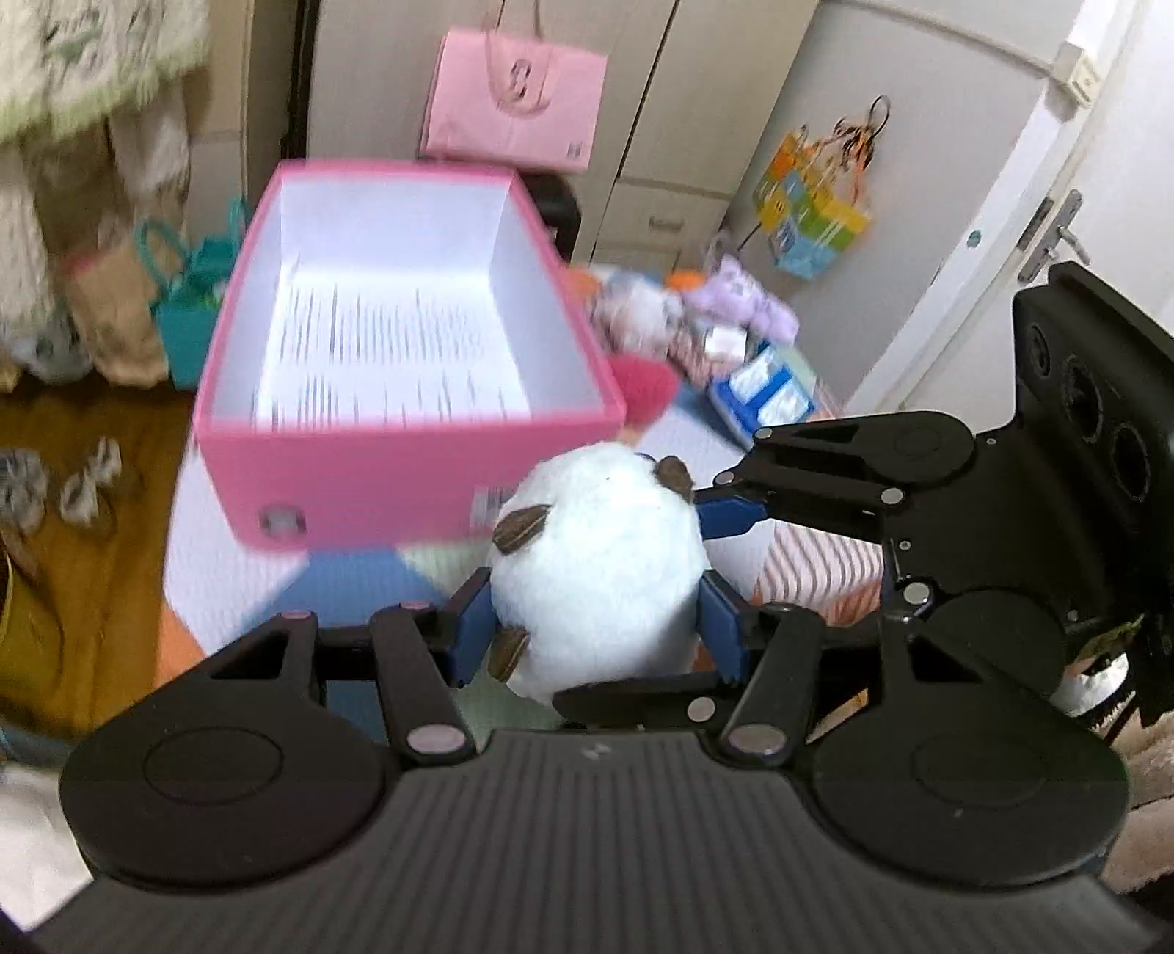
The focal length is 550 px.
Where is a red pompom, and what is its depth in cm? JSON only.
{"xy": [642, 381], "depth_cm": 41.1}
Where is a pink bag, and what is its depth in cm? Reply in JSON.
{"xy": [513, 88], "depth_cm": 84.2}
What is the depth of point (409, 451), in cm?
23.5
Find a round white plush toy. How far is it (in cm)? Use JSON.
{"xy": [602, 565], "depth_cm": 13.7}
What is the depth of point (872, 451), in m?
0.173
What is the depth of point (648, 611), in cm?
13.7
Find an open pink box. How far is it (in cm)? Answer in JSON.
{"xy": [411, 440], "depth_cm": 23.0}
